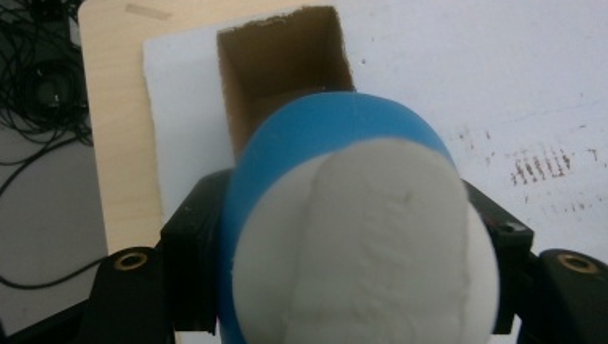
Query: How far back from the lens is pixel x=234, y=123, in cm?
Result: 27.0
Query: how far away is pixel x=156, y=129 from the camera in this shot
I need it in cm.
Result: 42.6
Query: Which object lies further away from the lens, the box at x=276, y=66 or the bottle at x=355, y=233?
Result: box
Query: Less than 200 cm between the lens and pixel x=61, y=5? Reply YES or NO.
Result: YES.
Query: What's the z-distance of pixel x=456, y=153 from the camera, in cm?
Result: 41.4
